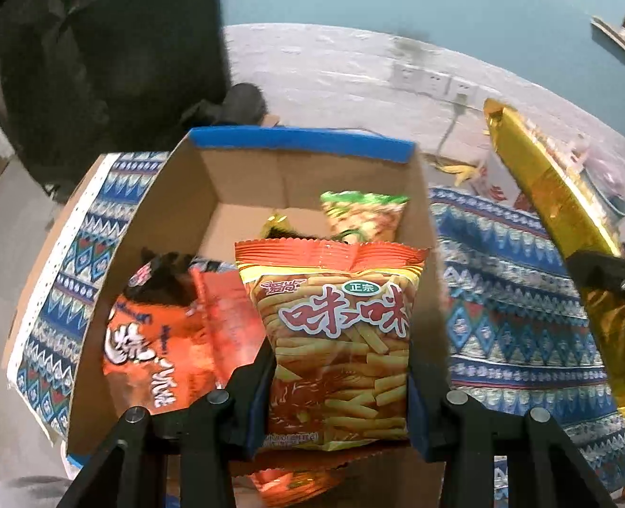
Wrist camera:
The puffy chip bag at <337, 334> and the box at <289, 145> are 9 inches apart.
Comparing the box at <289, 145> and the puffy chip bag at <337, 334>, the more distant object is the box.
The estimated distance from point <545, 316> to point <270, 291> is 14 inches.
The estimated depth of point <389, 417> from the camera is 3 inches.
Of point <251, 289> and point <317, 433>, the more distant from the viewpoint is point <251, 289>.
